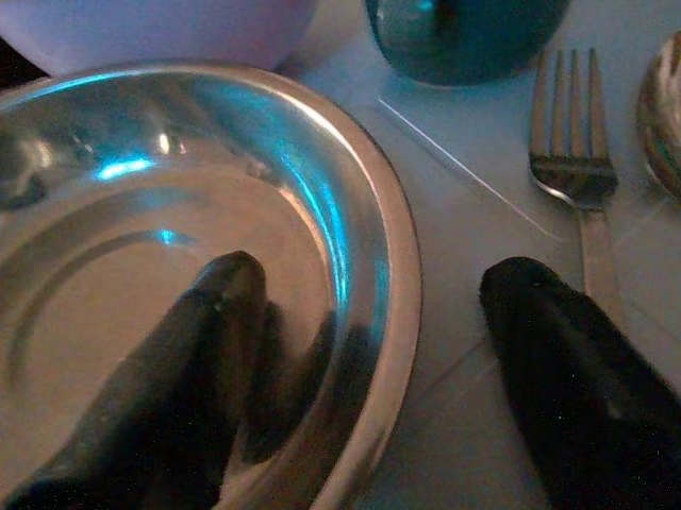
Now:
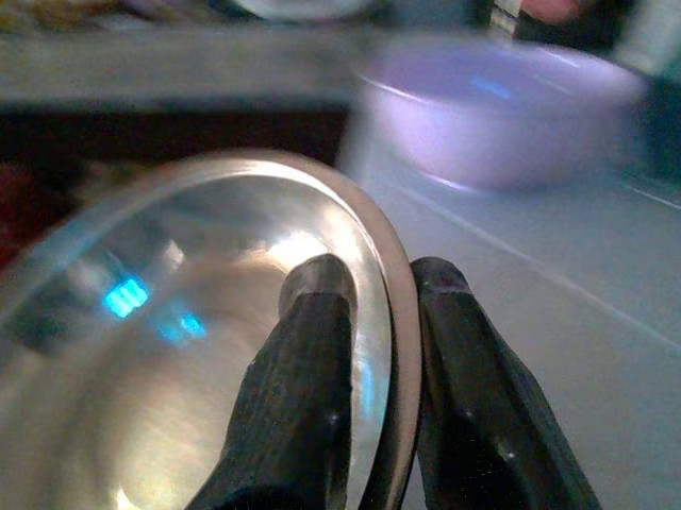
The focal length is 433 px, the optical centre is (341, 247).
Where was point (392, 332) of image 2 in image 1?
moved
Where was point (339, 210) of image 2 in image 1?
moved
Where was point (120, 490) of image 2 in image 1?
out of view
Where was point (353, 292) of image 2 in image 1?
moved
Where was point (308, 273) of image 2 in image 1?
moved
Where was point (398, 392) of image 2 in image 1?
moved
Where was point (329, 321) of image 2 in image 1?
on the gripper
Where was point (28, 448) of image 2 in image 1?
out of view
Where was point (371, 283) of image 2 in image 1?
moved
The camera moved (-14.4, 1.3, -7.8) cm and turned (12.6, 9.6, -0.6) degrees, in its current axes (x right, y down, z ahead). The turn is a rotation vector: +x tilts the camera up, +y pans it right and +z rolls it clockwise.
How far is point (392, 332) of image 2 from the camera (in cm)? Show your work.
Same point in image 1: it moved, so can't triangulate
Depth by eye ~ 8.0 cm
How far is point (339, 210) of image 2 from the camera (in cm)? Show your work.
Same point in image 1: it moved, so can't triangulate
Depth by eye ~ 11.8 cm
